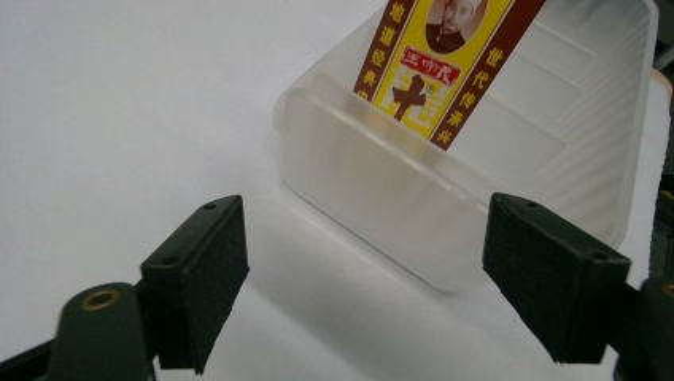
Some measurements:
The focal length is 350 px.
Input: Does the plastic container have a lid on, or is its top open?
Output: Its top is open
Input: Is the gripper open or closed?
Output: Open
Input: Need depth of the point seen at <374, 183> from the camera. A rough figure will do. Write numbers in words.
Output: six inches
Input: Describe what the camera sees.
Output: A translucent plastic container sits on a white surface, with a yellow and dark red package inside it that shows Chinese characters and a portrait of a person. Two black gripper fingers reach in from the lower left and lower right. Some dark, unclear things are visible at the right edge.
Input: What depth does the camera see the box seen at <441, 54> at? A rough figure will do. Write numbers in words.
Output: six inches
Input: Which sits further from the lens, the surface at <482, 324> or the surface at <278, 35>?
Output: the surface at <278, 35>
